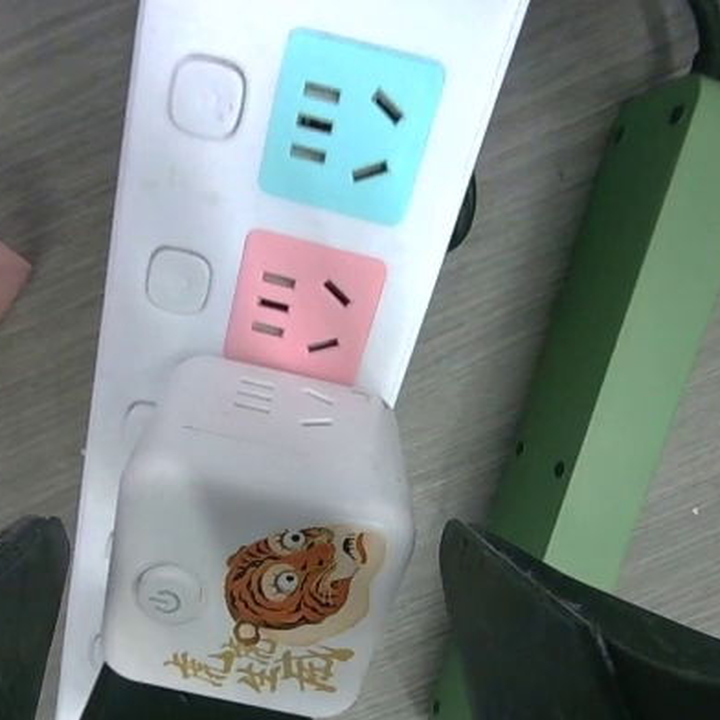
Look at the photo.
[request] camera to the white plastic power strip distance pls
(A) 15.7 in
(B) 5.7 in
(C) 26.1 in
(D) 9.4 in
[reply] (B)
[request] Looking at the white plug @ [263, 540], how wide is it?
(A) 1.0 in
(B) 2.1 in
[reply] (B)
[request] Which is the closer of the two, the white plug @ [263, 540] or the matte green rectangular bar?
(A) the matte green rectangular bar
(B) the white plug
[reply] (B)
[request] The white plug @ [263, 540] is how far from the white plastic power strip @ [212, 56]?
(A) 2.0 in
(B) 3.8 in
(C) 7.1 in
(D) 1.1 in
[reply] (B)
